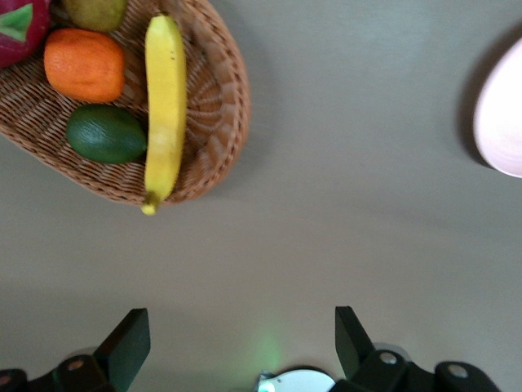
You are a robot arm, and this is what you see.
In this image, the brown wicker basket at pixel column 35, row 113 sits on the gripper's left.
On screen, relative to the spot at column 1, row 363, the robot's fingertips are higher.
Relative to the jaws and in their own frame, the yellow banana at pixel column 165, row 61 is 8 centimeters left, 17 centimeters up and 16 centimeters forward.
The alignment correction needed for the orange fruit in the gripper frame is 15 centimeters left and 17 centimeters up.
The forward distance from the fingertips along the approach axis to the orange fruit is 15 centimeters.
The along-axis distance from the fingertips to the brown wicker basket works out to 21 centimeters.
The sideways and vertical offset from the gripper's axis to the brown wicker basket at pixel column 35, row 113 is 24 centimeters left and 13 centimeters up.
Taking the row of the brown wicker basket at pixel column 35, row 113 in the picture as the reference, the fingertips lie below it.
